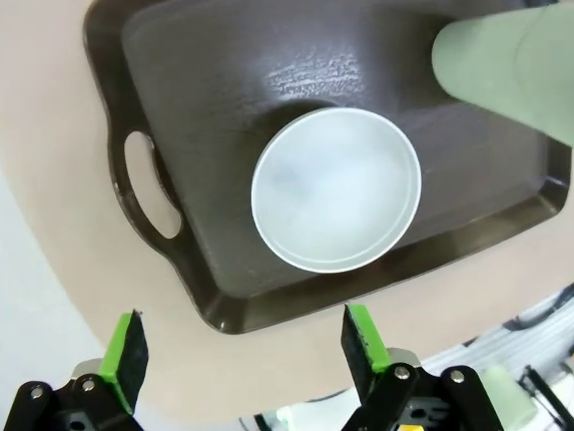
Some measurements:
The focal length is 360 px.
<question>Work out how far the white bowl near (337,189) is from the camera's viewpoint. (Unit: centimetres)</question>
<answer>27.9 cm</answer>
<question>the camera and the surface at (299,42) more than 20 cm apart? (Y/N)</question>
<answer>Y</answer>
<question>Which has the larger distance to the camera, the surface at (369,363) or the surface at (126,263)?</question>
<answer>the surface at (126,263)</answer>
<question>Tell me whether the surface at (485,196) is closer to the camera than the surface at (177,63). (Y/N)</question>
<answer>N</answer>
